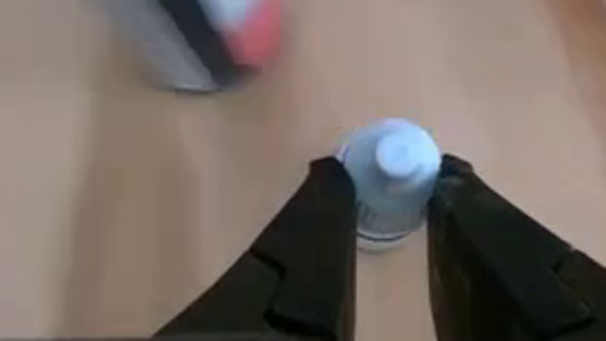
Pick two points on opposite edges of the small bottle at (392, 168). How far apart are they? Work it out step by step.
Real span ≈ 1.7 cm
Edges: (379, 120), (410, 234)
Apparent span = sqrt((410 - 379)^2 + (234 - 120)^2) = 118 px
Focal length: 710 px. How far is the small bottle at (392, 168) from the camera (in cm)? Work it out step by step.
Depth = focal length * real span / apparent span = 710 * 1.7 / 118 = 10.2 cm
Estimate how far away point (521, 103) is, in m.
0.139
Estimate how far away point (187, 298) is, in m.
0.128
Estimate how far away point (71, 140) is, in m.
0.144
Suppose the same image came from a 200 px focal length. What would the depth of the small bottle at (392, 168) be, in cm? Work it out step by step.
Depth = focal length * real span / apparent span = 200 * 1.7 / 118 = 2.9 cm
